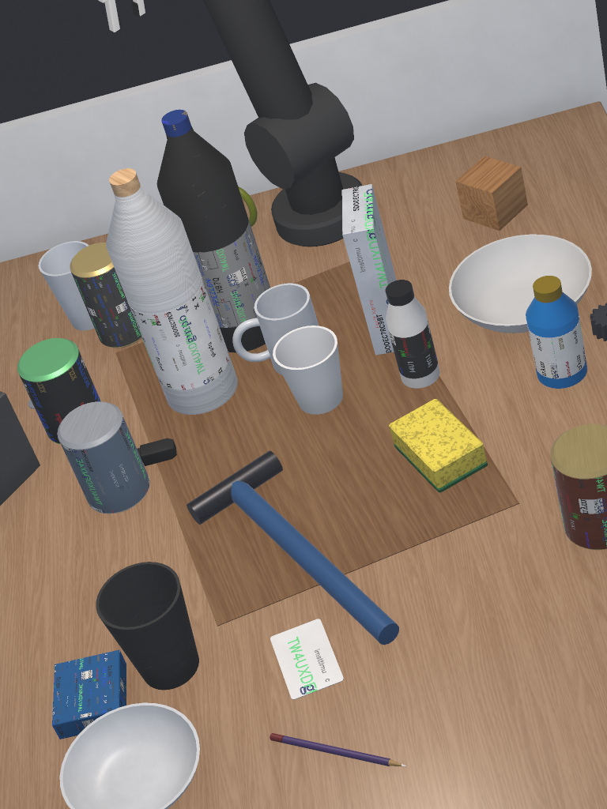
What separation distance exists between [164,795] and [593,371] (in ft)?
2.194

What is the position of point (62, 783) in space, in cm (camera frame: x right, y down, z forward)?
(-22.4, 35.3, 151.9)

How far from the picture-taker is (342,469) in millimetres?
1784

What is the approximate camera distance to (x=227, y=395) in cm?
191.2

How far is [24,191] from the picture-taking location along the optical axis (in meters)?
2.179

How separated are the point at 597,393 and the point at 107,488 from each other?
545mm

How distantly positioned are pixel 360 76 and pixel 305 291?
387mm

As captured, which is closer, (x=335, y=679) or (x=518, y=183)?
(x=335, y=679)

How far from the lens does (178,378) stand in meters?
1.875

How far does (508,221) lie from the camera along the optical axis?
2.041m

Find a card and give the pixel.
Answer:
(306, 659)

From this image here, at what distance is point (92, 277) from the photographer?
1.960m

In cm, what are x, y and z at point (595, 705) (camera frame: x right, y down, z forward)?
(26.5, 27.3, 148.1)

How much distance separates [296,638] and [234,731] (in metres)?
0.119

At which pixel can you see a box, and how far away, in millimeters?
(87, 691), 1604 millimeters

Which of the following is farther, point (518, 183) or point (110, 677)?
point (518, 183)

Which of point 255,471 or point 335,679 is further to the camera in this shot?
point 255,471

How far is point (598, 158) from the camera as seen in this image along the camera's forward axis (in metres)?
2.097

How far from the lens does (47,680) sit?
166.0 cm
